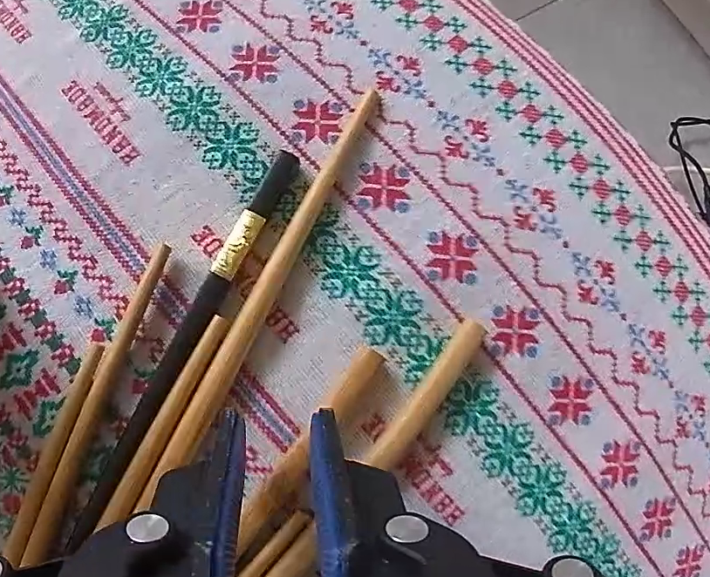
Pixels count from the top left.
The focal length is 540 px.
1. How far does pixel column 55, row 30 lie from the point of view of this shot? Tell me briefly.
The distance from the camera to pixel column 55, row 30 is 15.3 cm.
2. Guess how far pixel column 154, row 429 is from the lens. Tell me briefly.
From the lens, pixel column 154, row 429 is about 13.1 cm away.
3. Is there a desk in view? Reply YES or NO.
YES
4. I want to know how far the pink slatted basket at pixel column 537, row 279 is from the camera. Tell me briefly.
I can't tell, because I don't see any pink slatted basket.
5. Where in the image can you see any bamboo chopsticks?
column 281, row 268
